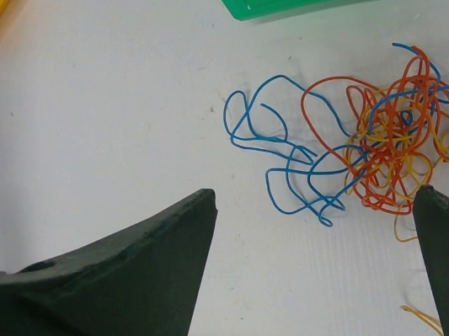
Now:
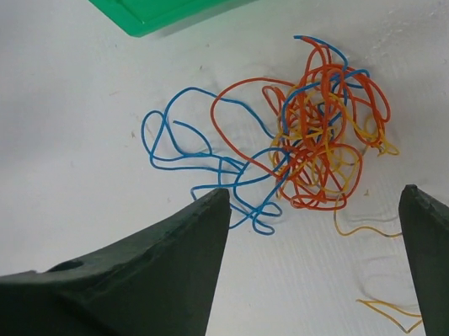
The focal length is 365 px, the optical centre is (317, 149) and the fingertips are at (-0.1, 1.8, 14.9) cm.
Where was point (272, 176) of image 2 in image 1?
[348, 171]
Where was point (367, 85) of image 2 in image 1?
out of view
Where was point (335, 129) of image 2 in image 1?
[414, 138]
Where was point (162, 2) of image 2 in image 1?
out of view
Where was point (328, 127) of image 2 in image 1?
[409, 135]
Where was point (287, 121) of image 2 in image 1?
[371, 122]
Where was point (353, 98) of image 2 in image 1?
[439, 112]
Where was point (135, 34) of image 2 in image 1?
[239, 18]
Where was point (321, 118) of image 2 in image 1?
[402, 125]
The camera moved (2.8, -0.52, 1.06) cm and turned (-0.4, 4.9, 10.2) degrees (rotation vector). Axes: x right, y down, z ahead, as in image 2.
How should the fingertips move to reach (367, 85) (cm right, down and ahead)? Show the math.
In image 1: out of view, so can't triangulate
Depth by eye ≈ 21.6 cm
Right of the camera = (x - centre x) · depth / focal length = (367 - 317) · 21.6 / 365 = 3.0 cm
Down from the camera = (y - centre y) · depth / focal length = (85 - 149) · 21.6 / 365 = -3.8 cm
Offset = (right, down, depth) - fingertips = (3.0, -3.8, 21.6) - (-0.1, 1.8, 14.9) = (3.1, -5.6, 6.7) cm
Would the fingertips close on that exact spot? no
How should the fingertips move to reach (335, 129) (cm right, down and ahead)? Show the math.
In image 1: (414, 138)
Lens distortion: small
Without the rotation = (414, 138) rotated by (0.4, -4.9, -10.2) degrees = (378, 122)
Shift in x = 378 - 335 = 43 px
Pixels from centre = 378 - 317 = 61 px
Depth = (focal length · move right - pixels from centre · move ahead) / shift = (365 · 2.8 - 61 · 1.06) / 43 = (1022 - 64.66) / 43 = 957.34 / 43 = 22.3 cm
Right of the camera = (x - centre x) · depth / focal length = (335 - 317) · 22.3 / 365 = 1.1 cm
Down from the camera = (y - centre y) · depth / focal length = (129 - 149) · 22.3 / 365 = -1.2 cm
Offset = (right, down, depth) - fingertips = (1.1, -1.2, 22.3) - (-0.1, 1.8, 14.9) = (1.2, -3.0, 7.4) cm
Would the fingertips close on that exact spot? no
